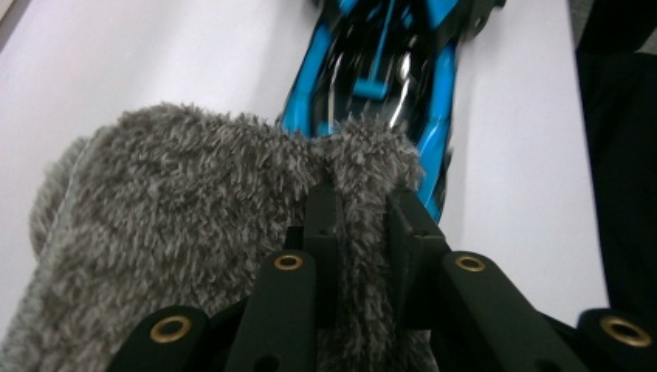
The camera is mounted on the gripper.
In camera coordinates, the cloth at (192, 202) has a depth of 95 millimeters.
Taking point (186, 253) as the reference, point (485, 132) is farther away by 61 millimeters.
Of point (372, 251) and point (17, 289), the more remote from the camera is point (17, 289).
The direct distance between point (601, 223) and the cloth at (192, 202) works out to 227 millimeters.
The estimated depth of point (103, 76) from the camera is 174 millimeters.
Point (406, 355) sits 78 millimeters from the camera.
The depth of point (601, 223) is 198 millimeters.
